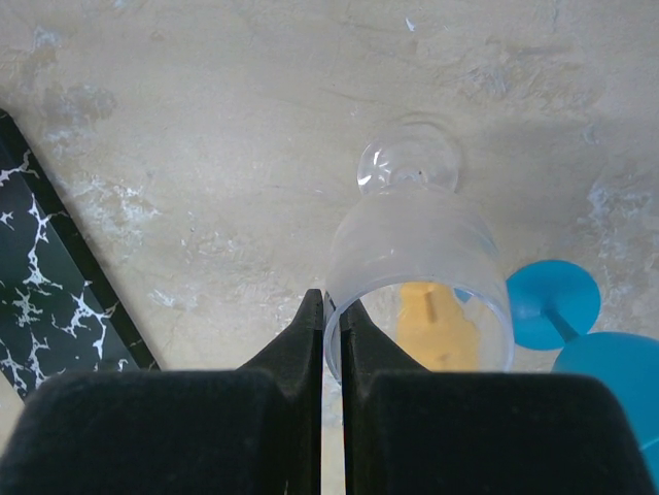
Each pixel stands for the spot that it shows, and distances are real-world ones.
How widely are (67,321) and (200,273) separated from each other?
125mm

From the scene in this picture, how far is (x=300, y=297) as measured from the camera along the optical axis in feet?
1.080

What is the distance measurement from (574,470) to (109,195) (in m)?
0.359

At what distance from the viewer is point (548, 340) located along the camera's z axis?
1.019 ft

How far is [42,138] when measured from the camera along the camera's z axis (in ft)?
1.027

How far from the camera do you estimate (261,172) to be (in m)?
0.300

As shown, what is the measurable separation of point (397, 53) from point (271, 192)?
0.130 metres

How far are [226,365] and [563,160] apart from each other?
0.314 meters

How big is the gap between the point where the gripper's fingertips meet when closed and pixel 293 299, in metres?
0.185

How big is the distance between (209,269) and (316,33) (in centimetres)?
19.4

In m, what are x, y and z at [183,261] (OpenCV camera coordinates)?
(-0.126, 0.007, 0.332)

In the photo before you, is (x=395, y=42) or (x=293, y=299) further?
(x=293, y=299)

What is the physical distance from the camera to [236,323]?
0.345 m

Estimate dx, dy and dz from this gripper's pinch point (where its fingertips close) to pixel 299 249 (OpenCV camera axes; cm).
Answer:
(-2.8, -1.9, 16.6)

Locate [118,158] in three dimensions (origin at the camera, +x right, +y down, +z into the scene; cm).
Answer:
(-16.8, -7.3, 31.0)

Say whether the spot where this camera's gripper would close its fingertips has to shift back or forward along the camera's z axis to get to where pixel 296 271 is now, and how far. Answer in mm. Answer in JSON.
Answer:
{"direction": "forward", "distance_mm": 173}

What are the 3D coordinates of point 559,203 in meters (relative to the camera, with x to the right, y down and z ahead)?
(0.156, -0.034, 0.280)

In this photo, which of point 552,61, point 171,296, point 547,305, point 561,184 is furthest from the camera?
point 171,296

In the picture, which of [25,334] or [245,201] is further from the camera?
[25,334]

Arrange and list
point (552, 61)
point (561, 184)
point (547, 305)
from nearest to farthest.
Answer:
point (552, 61)
point (561, 184)
point (547, 305)

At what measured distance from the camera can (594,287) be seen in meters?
0.295

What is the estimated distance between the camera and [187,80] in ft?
0.936

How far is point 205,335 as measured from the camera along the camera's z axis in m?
0.353

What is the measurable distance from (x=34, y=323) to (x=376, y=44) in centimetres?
36.1

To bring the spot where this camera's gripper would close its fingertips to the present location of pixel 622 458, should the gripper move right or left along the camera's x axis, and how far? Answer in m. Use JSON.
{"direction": "right", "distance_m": 0.023}

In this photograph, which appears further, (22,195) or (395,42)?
(22,195)

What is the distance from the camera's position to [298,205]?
0.305m
